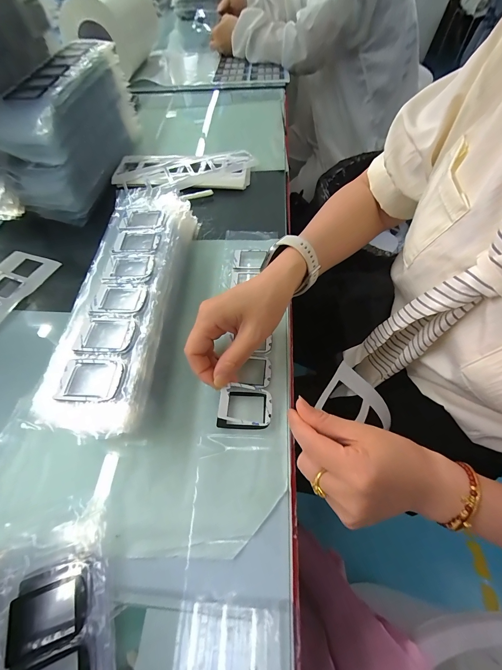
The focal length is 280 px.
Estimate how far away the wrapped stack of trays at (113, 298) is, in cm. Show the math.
Edge pixels: (160, 189), (78, 435)
Actual size ≈ 29.2 cm
Size in the image = √((160 - 78)² + (435 - 189)²) = 259 px
Distance = focal length × actual size / size in the image = 280 × 29.2 / 259 = 31.6 cm
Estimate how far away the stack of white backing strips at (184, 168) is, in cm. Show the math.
Edge pixels: (113, 173), (250, 170)
Actual size ≈ 24.1 cm
Size in the image = √((250 - 113)² + (173 - 170)²) = 137 px
Distance = focal length × actual size / size in the image = 280 × 24.1 / 137 = 49.3 cm
